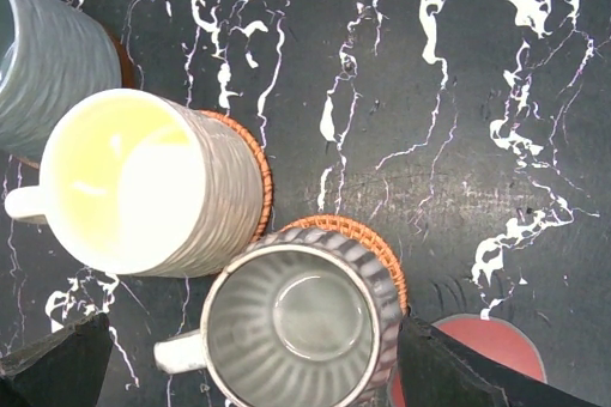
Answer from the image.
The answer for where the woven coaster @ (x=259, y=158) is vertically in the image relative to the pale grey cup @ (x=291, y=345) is up.
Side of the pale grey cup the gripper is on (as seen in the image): left
